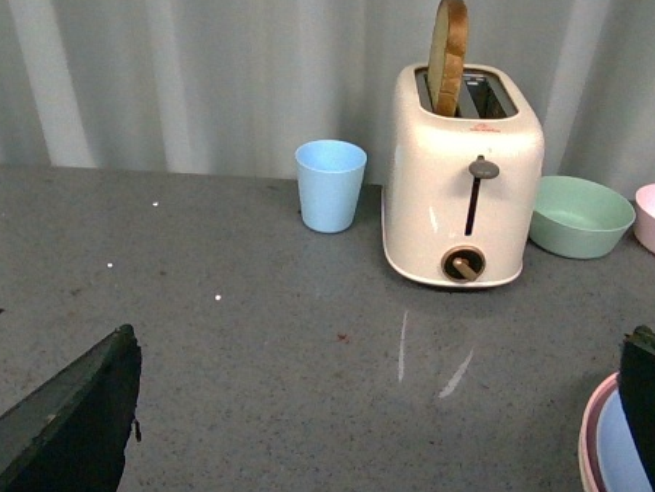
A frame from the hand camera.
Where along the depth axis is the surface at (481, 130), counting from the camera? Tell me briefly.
Relative to the camera, the surface at (481, 130) sits at a depth of 47.3 centimeters.

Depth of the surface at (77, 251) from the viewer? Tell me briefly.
The range from the camera to the surface at (77, 251) is 59.2 centimeters.

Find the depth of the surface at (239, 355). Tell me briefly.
Relative to the camera, the surface at (239, 355) sits at a depth of 47.7 centimeters.

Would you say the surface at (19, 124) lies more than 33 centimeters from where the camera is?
Yes.

